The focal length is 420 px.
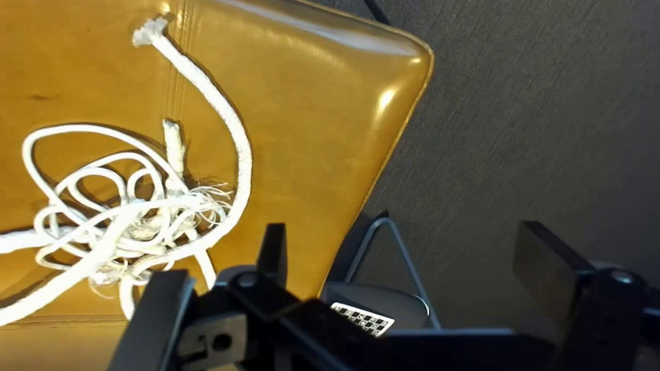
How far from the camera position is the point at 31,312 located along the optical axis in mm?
447

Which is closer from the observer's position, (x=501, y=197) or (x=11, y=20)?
(x=11, y=20)

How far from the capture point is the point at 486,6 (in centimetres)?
115.7

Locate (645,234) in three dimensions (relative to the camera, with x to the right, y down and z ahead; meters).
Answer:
(1.345, 0.210, 1.805)

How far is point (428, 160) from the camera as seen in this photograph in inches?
55.13

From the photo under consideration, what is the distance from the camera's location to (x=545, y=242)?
0.139 m

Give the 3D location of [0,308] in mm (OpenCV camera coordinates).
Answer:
(-353, 132, 447)

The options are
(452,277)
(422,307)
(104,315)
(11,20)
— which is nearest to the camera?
(11,20)

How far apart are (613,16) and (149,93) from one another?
138.1 cm

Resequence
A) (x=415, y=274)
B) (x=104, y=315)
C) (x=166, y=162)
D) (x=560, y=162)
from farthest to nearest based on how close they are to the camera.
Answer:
1. (x=560, y=162)
2. (x=415, y=274)
3. (x=104, y=315)
4. (x=166, y=162)

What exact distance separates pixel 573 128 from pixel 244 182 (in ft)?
4.475

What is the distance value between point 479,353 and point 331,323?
3.2 centimetres

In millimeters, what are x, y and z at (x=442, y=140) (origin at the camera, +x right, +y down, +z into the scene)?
(361, -145, 1366)

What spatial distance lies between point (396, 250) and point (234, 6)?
1.294 metres

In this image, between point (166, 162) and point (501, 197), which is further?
point (501, 197)

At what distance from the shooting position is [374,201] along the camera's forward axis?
1.459m

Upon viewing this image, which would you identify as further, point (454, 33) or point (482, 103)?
point (482, 103)

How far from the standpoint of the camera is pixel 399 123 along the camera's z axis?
43.2 cm

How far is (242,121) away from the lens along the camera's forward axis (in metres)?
0.408

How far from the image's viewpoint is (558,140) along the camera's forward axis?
1.454 metres

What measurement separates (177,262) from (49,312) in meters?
0.148

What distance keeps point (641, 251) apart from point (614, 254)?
141mm

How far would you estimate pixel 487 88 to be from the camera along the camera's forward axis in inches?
51.11
